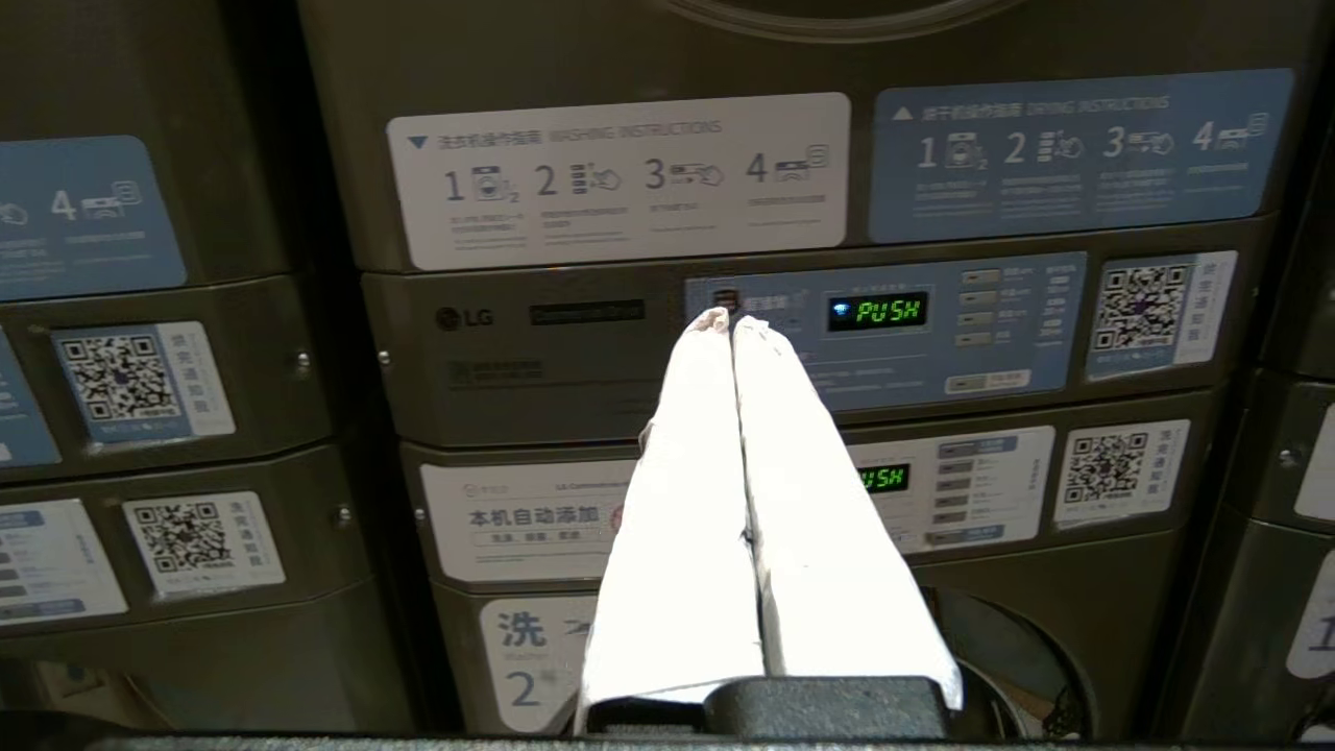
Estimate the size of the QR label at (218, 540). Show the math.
True span ≈ 10.0 cm
Edge pixels: (140, 550), (271, 534)
Span in the image = √((271 − 140)² + (550 − 534)²) = 132 px
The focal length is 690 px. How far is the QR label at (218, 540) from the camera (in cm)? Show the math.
Distance from the camera = focal length × true span ÷ span in the image = 690 × 10.0 ÷ 132 = 52.3 cm
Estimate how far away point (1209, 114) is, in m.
0.448
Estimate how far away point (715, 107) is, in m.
0.420
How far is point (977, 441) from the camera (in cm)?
52.2
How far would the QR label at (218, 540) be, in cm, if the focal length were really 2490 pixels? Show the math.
Distance from the camera = focal length × true span ÷ span in the image = 2490 × 10.0 ÷ 132 = 188.6 cm
